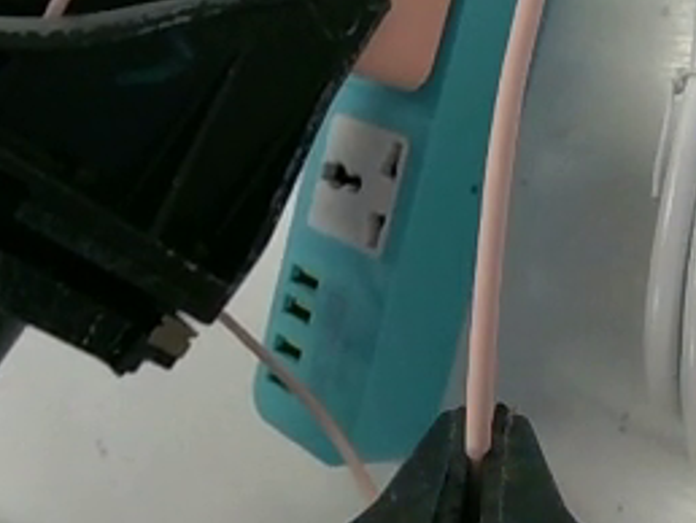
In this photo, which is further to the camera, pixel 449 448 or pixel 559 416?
pixel 559 416

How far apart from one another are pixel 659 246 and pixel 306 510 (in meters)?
0.19

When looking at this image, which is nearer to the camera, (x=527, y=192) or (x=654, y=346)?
(x=654, y=346)

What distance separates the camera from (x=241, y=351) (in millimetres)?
388

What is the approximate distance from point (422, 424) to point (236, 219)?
0.281 feet

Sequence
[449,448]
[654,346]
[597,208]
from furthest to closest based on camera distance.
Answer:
1. [597,208]
2. [654,346]
3. [449,448]

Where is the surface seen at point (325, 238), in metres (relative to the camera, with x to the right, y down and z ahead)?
(-0.006, -0.006, 0.303)

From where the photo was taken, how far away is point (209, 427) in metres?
0.40

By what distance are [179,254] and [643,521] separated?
129 mm

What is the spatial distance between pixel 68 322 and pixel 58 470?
0.29 meters

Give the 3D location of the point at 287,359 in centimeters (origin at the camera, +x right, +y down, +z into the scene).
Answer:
(-1.7, 2.9, 31.2)

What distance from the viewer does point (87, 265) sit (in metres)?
0.23

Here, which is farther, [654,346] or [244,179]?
[244,179]

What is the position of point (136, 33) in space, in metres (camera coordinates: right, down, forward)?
(-0.041, -0.045, 0.222)

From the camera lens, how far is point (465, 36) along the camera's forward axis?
267 millimetres

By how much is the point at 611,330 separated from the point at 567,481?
0.04 meters

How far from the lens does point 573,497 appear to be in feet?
0.89

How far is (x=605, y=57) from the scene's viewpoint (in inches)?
10.68

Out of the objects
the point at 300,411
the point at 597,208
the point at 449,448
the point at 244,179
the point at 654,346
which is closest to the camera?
the point at 449,448

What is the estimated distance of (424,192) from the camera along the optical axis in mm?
277

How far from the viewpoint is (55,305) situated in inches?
8.64

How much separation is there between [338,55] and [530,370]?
0.10m

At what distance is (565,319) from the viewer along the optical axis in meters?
0.28
